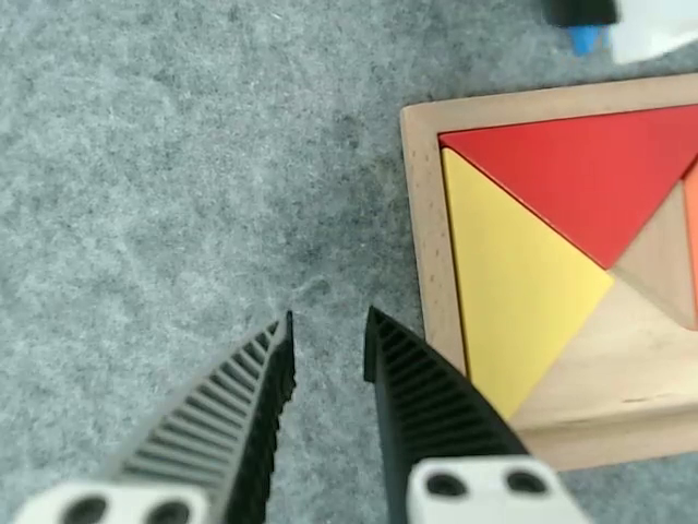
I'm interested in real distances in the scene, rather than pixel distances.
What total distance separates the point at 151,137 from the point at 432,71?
3.73 inches

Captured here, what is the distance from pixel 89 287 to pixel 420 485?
133mm

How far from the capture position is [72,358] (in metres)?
0.160

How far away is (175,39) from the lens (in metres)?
0.161

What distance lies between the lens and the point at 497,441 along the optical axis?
0.080m

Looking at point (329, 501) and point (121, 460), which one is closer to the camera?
point (121, 460)

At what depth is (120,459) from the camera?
0.079 metres

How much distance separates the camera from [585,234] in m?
0.156

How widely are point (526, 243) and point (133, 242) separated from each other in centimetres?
12.6

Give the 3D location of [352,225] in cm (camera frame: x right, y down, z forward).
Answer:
(0.2, -1.3, 16.3)

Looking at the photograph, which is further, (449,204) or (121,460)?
(449,204)

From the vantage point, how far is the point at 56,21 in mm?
159

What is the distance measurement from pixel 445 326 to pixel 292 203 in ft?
0.208

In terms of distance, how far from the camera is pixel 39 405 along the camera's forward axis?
16.0 cm

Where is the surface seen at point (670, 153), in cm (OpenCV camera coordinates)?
(10.3, -3.5, 15.7)

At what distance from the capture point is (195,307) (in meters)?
0.161
